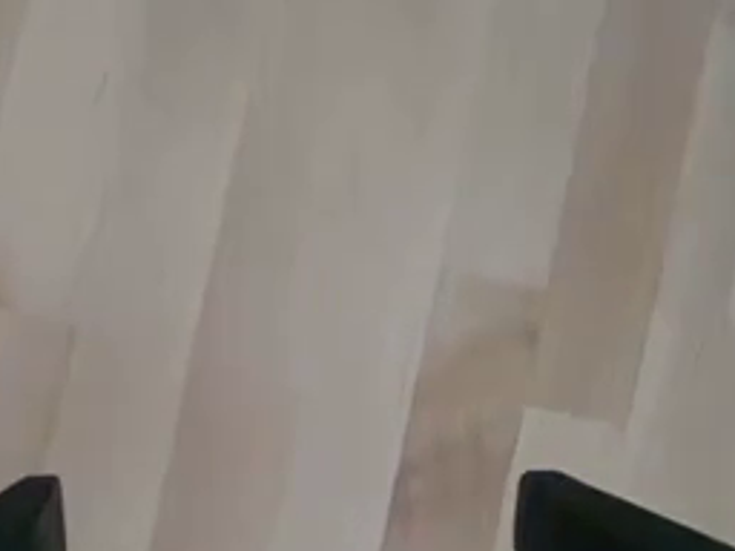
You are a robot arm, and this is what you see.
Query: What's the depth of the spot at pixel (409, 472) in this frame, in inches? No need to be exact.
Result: 15 in
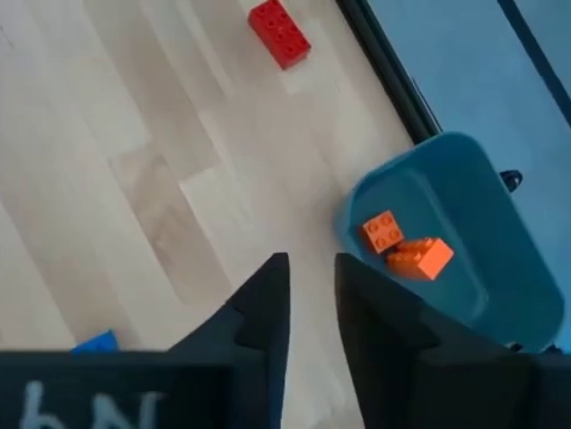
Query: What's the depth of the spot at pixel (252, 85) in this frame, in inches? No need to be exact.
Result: 15 in
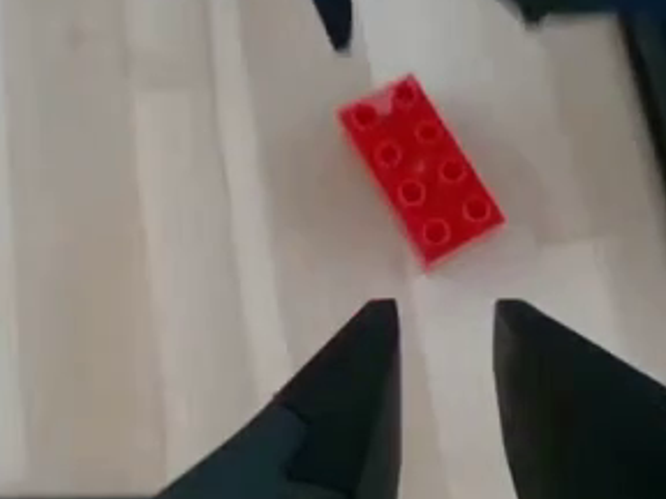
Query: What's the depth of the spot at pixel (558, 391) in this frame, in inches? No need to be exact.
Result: 3 in
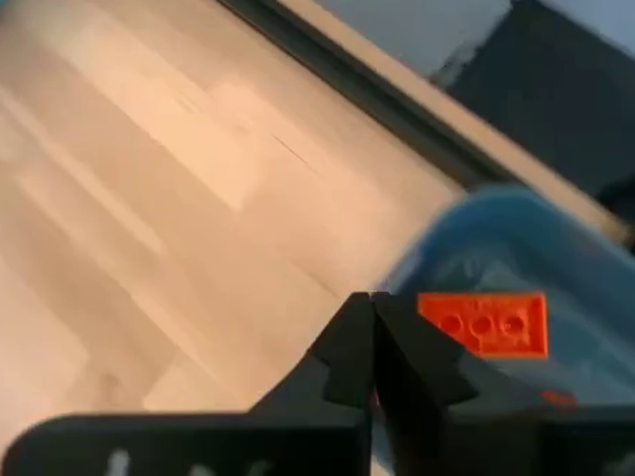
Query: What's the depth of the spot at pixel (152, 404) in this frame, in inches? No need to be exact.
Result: 12 in
